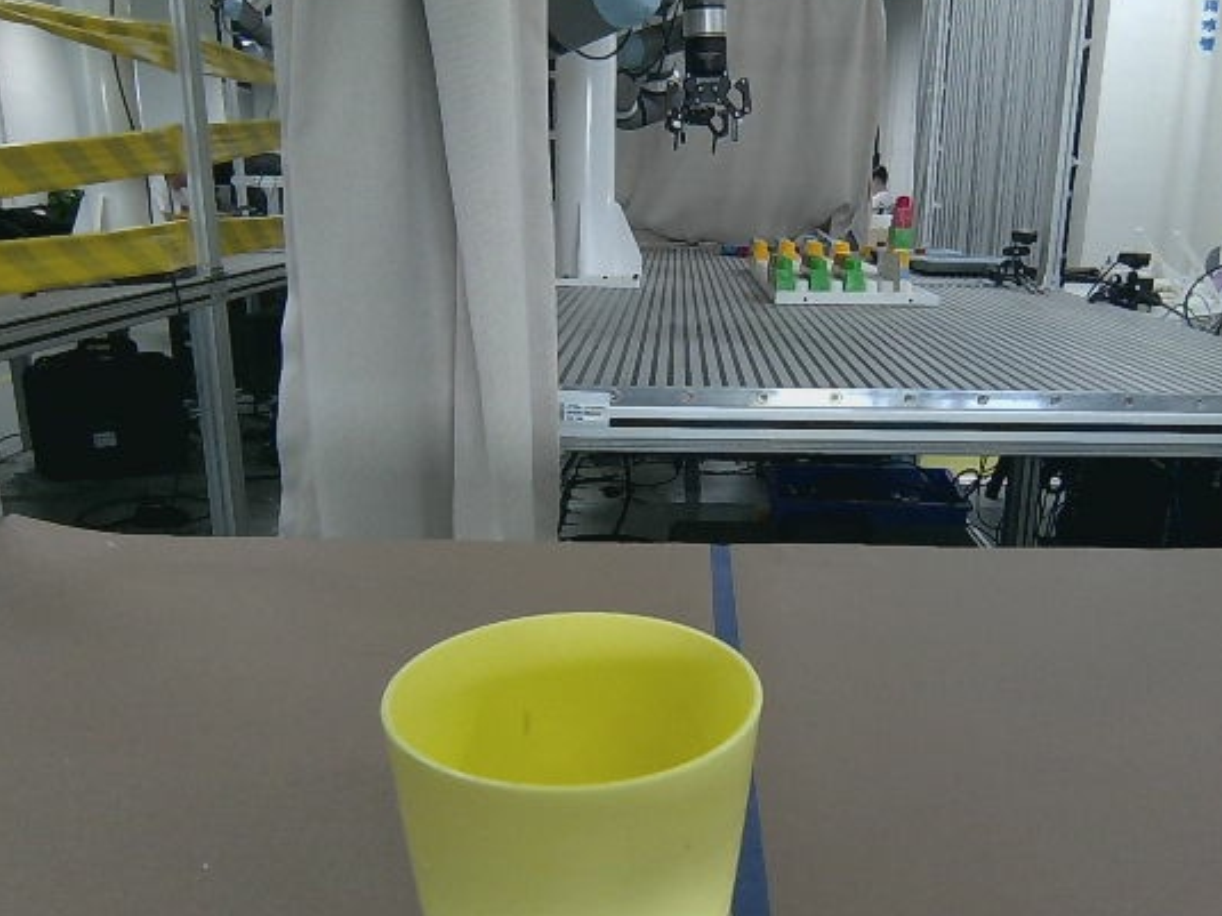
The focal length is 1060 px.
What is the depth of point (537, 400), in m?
1.050
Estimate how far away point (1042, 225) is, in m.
2.288
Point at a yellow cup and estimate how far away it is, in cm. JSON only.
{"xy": [574, 748], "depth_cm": 26.0}
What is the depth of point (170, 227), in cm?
209.6
